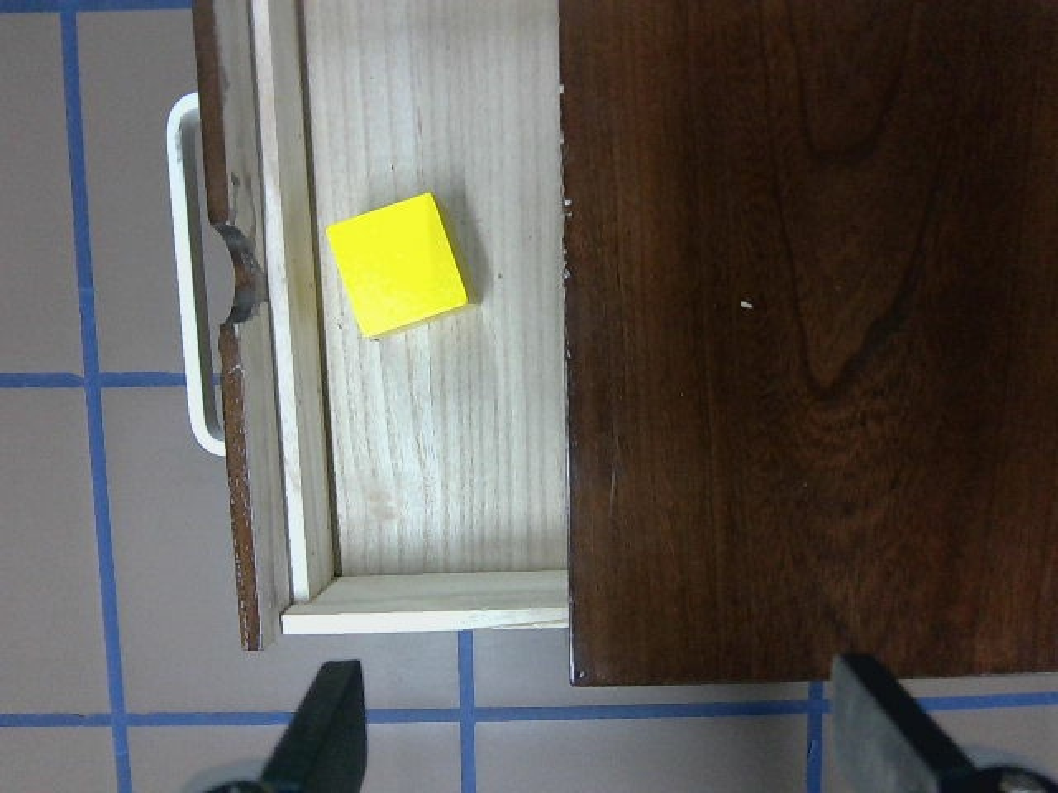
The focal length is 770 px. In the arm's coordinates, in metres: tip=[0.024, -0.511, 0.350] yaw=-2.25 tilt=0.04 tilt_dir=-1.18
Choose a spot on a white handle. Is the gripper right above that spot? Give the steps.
White handle: pixel (195, 372)
Spot straight below the gripper: (561, 518)
Gap right in the picture ≈ -0.219 m
Gap up in the picture ≈ 0.055 m
Picture right, in the arm's axes = (cos(yaw), sin(yaw)) = (cos(-2.25), sin(-2.25)) = (-0.628, -0.778)
Picture up, in the arm's axes = (-sin(yaw), cos(yaw)) = (0.778, -0.628)
Move = gap right × picture right + gap up × picture up = -0.219 × (-0.628, -0.778) + 0.055 × (0.778, -0.628) = (0.180, 0.136) m
Goal = tip + move = (0.024, -0.511) + (0.180, 0.136) = (0.204, -0.375) m
Length of the move = √(0.180² + 0.136²) = 0.226 m
Lined up (within 0.02 m)? 0.226 ≥ 0.02, so no
